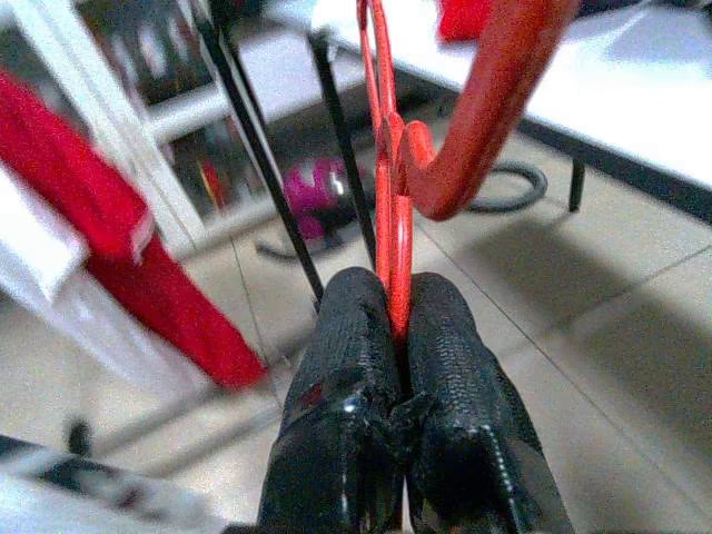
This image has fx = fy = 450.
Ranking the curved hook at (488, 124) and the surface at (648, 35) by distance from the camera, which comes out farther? the surface at (648, 35)
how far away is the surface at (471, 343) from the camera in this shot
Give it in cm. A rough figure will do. 7 centimeters
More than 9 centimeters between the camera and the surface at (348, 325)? nope
